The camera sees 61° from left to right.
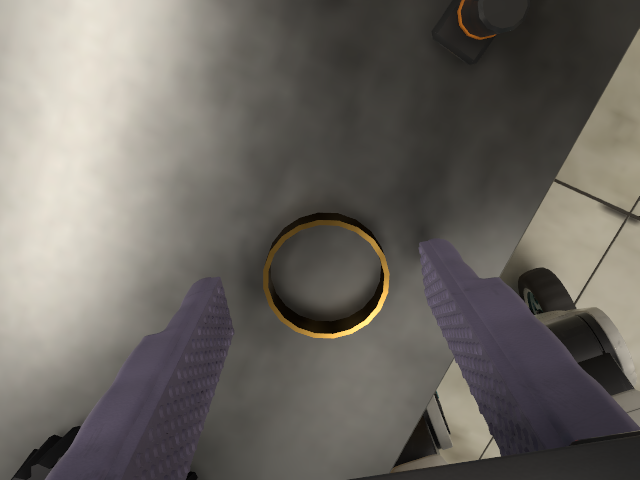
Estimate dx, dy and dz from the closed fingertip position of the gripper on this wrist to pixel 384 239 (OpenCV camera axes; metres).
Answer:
(0.025, -0.018, 0.016)

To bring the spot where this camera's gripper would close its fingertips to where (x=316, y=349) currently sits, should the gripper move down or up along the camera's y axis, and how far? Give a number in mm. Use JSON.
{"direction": "down", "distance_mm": 29}

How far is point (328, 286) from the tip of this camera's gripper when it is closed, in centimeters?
2.2

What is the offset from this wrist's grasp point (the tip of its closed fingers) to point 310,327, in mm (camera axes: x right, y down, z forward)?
(-6, 18, 18)

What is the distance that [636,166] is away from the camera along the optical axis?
1.13 m

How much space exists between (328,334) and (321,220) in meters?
0.05

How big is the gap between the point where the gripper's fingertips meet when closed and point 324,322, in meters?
0.03

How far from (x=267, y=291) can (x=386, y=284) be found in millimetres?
47

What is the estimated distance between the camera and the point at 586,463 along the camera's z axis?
0.230 feet

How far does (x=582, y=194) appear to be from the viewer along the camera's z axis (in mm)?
1146

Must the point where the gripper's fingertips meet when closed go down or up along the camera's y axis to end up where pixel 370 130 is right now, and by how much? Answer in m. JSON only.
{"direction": "up", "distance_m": 0.060}

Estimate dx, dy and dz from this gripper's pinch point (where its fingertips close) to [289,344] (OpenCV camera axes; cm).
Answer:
(-1.5, 2.7, 2.9)

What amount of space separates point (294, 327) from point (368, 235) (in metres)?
0.05

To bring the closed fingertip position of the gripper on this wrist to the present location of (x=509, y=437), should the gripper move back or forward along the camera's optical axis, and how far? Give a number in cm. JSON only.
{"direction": "back", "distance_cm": 9.4}

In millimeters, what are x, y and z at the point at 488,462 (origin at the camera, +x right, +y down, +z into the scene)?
(23, 30, 73)

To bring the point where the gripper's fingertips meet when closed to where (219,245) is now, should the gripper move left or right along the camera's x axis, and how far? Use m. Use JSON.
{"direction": "left", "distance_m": 0.043}

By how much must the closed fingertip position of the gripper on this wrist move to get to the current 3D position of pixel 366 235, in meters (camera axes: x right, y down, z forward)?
(0.016, -0.020, 0.003)

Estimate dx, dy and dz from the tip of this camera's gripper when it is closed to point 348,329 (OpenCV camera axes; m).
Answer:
(0.010, 0.018, 0.014)

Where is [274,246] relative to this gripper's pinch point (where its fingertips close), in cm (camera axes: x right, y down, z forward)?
(-1.9, -1.6, 0.4)

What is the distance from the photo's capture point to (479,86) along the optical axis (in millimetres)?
206
